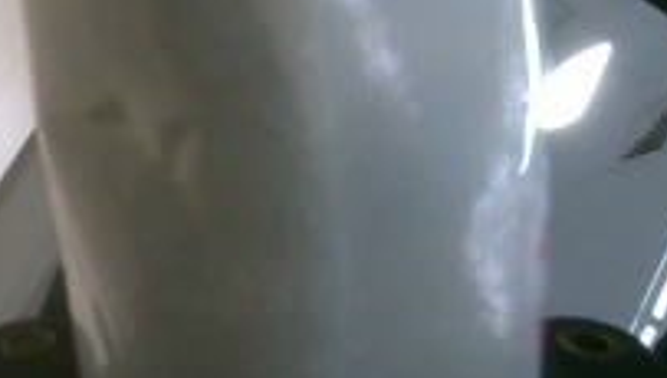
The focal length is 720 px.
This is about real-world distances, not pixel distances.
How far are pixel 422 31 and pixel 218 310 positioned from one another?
0.090 feet

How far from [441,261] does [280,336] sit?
1.5cm

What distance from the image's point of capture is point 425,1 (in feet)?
0.19

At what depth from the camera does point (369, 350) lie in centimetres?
6.0

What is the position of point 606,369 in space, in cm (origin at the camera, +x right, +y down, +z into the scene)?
(2.8, 1.9, 8.1)

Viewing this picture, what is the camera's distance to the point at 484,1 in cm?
6.0

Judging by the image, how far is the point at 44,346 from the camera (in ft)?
0.25

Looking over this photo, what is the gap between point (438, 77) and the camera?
59mm

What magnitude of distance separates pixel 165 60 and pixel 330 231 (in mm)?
19

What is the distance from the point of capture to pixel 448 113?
0.06 m

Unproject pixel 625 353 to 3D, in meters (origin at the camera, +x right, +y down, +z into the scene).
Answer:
(0.031, 0.018, 0.084)

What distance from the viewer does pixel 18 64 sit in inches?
17.82

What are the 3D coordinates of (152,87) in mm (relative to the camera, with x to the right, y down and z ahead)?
(-14, -8, 55)

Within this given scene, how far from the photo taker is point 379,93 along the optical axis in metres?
0.06

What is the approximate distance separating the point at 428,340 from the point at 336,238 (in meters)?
0.01

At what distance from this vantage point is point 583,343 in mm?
86
